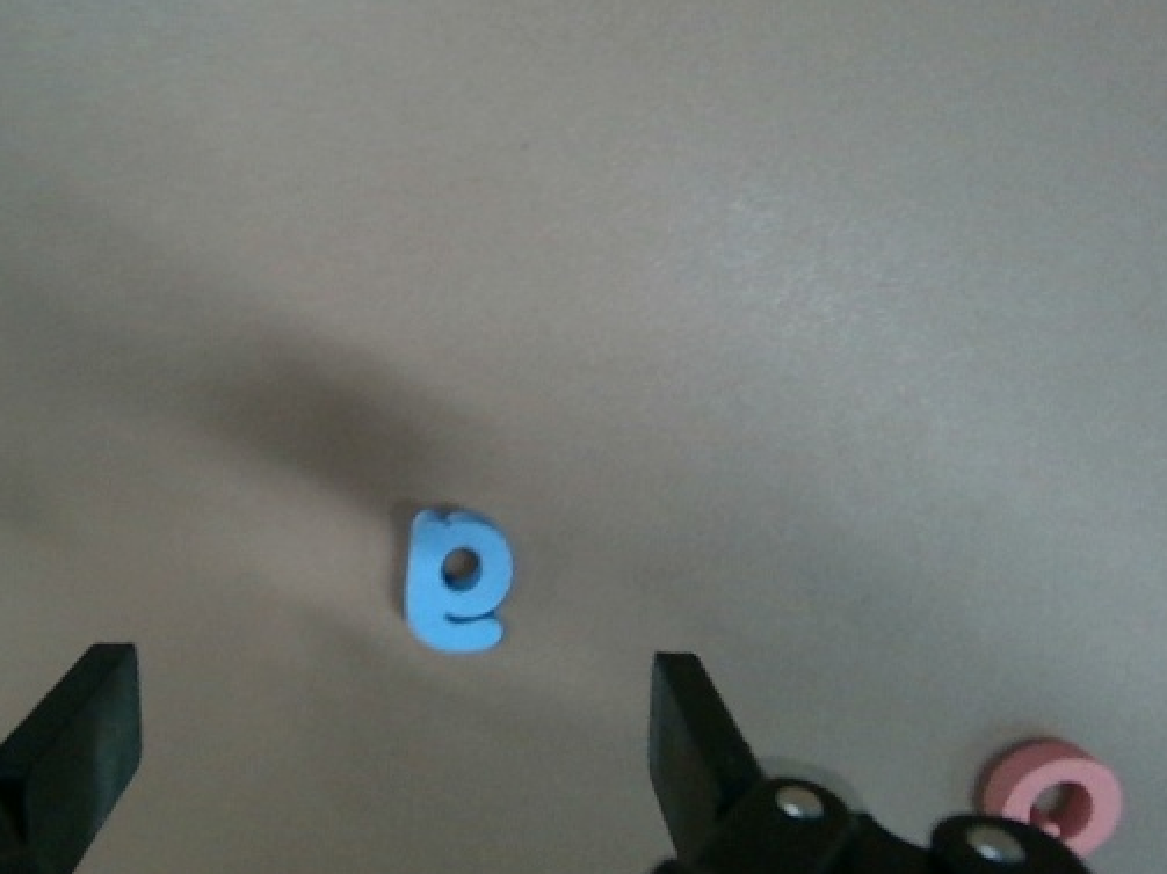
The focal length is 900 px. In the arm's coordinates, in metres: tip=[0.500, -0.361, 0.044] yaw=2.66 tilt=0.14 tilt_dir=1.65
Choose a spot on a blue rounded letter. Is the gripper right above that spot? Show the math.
Blue rounded letter: at (460, 578)
Spot straight below the gripper: (393, 575)
Gap right in the picture ≈ 0.017 m
Gap up in the picture ≈ -0.001 m
Picture right, in the arm's axes = (cos(yaw), sin(yaw)) = (cos(2.66), sin(2.66)) = (-0.886, 0.463)
Picture up, in the arm's axes = (-sin(yaw), cos(yaw)) = (-0.463, -0.886)
Move = gap right × picture right + gap up × picture up = 0.017 × (-0.886, 0.463) + (-0.001) × (-0.463, -0.886) = (-0.015, 0.009) m
Goal = tip + move = (0.500, -0.361) + (-0.015, 0.009) = (0.485, -0.352) m
Length of the move = √((-0.015)² + 0.009²) = 0.017 m
Lined up (within 0.02 m)? 0.017 < 0.02, so yes
